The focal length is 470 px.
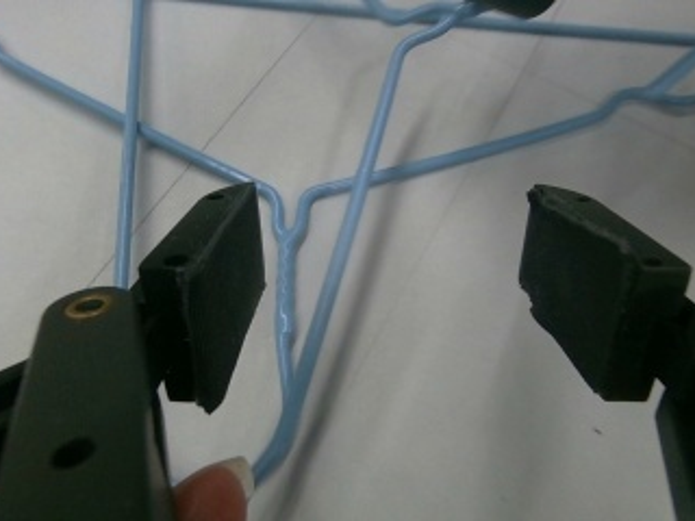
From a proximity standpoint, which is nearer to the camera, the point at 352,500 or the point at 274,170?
the point at 352,500

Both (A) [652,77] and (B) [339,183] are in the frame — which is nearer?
(B) [339,183]

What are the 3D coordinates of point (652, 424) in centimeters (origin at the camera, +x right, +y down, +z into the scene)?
(9.8, 5.3, 14.7)

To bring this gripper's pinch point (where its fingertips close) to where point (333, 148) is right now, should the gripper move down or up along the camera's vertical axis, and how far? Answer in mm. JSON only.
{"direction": "up", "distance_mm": 39}

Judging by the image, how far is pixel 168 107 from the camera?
18.6 cm

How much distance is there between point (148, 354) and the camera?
70 millimetres

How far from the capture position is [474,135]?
0.612 feet

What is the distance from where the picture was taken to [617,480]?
0.141 meters

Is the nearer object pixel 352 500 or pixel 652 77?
pixel 352 500

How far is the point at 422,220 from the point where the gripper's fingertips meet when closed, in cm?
6.8

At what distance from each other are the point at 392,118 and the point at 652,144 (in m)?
0.107

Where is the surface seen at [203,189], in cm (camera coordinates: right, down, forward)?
(-5.2, -2.6, 17.3)

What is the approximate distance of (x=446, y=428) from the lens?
0.477 ft

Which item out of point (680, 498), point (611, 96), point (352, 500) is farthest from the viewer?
point (611, 96)

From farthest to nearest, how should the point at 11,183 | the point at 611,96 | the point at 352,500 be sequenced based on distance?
the point at 611,96
the point at 11,183
the point at 352,500

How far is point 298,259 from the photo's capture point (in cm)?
16.5

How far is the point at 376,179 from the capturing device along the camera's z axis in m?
0.177

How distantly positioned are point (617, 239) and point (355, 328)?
0.092 metres

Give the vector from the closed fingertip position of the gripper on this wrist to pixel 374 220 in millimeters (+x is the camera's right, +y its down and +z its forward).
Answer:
(2, -10, 64)

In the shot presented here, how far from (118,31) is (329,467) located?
0.192 m

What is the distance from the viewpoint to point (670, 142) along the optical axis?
189 mm

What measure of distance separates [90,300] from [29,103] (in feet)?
0.494

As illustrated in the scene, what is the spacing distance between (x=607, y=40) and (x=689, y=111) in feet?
0.158

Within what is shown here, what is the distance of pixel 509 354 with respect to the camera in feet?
0.507

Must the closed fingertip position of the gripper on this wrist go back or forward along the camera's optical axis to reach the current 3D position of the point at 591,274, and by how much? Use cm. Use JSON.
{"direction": "back", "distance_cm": 2.3}

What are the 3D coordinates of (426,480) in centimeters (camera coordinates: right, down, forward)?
(2.4, 6.6, 14.0)

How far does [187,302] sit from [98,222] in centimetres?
11.1
